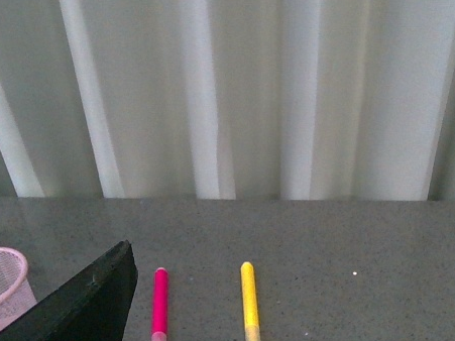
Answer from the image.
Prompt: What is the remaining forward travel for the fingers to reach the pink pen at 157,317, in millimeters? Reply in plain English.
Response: Looking down the gripper's axis, the fingertips are behind the pink pen at 157,317 by 213 millimeters.

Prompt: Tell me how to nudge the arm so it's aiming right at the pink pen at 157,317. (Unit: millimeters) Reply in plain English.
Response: Aiming the tool tip at the pink pen at 157,317 without moving forward requires 118 millimeters to the left and 285 millimeters down.

